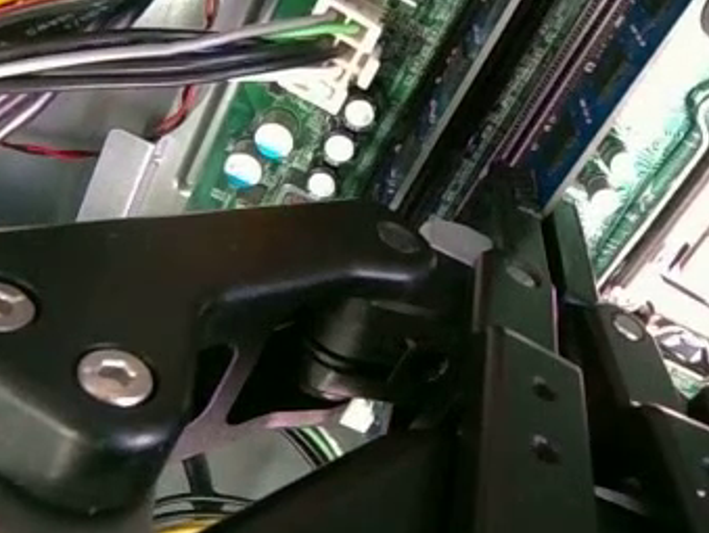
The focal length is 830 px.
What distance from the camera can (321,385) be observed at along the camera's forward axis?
0.369ft

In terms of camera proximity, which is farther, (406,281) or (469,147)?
(469,147)

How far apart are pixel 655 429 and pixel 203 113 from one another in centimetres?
12.8

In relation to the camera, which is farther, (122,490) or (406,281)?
(406,281)

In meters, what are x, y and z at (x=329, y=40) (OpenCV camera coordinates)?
(-0.004, -0.038, 0.143)

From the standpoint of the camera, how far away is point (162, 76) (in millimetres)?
126

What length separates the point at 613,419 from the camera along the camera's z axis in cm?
10.3

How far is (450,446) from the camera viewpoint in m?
0.088

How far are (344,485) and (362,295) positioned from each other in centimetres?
3.3

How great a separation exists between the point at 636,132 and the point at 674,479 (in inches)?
4.03

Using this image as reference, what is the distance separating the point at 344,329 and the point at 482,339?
0.064ft

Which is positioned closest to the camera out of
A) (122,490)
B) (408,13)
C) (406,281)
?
(122,490)

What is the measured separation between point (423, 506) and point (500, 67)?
0.351ft

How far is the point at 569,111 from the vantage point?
0.550 feet

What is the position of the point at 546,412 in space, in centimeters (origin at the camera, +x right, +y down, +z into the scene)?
(2.1, 1.6, 8.8)

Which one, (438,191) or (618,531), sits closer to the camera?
(618,531)

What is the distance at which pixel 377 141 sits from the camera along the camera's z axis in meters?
0.172

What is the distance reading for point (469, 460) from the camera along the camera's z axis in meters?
0.079

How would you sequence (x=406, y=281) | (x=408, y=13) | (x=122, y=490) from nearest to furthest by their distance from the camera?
(x=122, y=490) → (x=406, y=281) → (x=408, y=13)

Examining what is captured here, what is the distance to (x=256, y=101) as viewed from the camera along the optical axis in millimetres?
177

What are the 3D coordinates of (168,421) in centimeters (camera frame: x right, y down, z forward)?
(-1.6, 1.3, 7.3)

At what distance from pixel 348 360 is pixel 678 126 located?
0.099 metres

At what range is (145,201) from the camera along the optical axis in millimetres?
202
